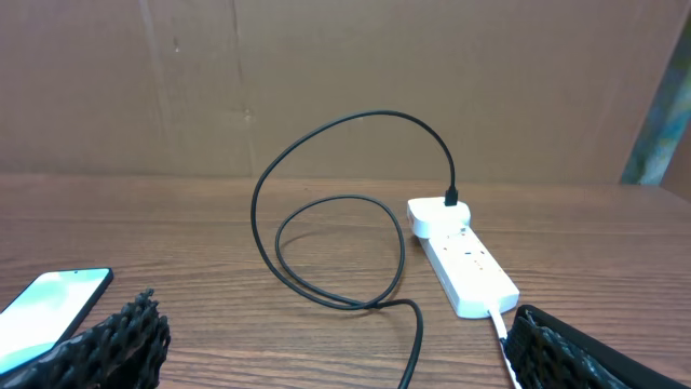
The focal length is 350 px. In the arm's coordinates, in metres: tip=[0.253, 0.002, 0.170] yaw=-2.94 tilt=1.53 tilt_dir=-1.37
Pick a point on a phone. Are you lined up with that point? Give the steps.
Phone: pixel (41, 318)
Spot straight below the gripper: below the image
Offset right in the image: about -0.277 m
Offset up in the image: about 0.166 m
Image right, in the arm's axes = (cos(yaw), sin(yaw)) = (cos(-2.94), sin(-2.94)) = (-0.980, -0.200)
Image up, in the arm's axes = (-sin(yaw), cos(yaw)) = (0.200, -0.980)
Move = offset right * image right + offset up * image up = -0.277 * (-0.980, -0.200) + 0.166 * (0.200, -0.980) = (0.305, -0.107) m
Goal = tip + move = (0.253, 0.002) + (0.305, -0.107) = (0.558, -0.105) m
Distance to move = sqrt(0.305^2 + (-0.107)^2) = 0.323 m
Lined up (within 0.02 m)? 0.323 >= 0.02, so no
